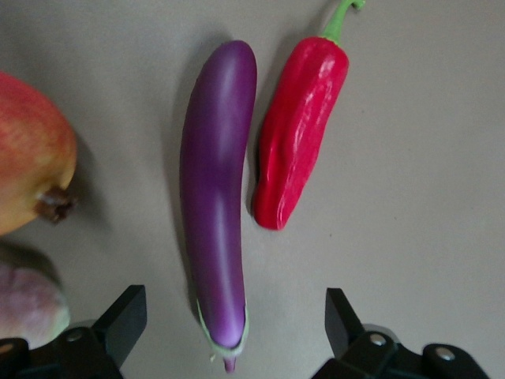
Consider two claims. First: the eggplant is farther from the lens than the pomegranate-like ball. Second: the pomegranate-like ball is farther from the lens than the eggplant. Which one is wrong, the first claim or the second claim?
the second claim
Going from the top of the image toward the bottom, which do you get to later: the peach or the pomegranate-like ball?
the peach
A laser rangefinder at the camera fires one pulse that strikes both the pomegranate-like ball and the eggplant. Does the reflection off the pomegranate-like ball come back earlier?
yes
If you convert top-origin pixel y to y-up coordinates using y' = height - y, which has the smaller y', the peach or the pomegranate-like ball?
the peach
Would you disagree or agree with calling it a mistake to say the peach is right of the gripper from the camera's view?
agree
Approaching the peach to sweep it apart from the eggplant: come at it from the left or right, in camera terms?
right
